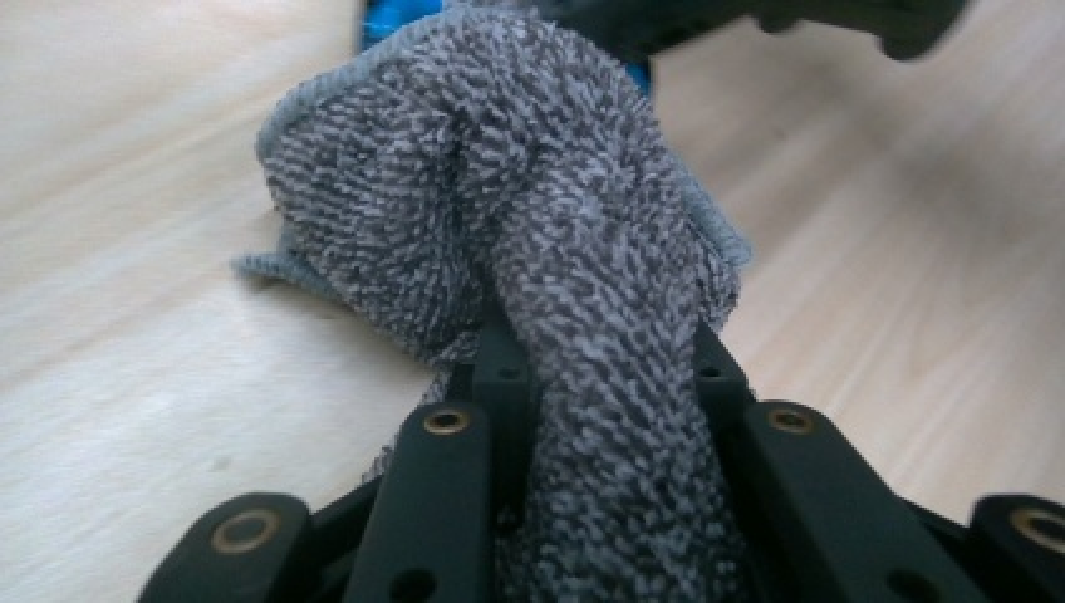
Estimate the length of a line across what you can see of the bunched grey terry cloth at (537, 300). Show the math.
Actual size ~ 8.1 cm
Opposite edges: (347, 63), (739, 551)
Apparent size = sqrt((739 - 347)**2 + (551 - 63)**2) = 626 px
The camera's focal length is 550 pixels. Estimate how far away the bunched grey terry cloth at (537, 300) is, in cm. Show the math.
Depth = focal length * actual size / apparent size = 550 * 8.1 / 626 = 7.1 cm
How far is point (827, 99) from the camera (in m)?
0.193
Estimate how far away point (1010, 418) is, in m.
0.168
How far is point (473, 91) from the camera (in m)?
0.074
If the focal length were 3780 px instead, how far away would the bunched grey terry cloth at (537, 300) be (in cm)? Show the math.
Depth = focal length * actual size / apparent size = 3780 * 8.1 / 626 = 48.9 cm
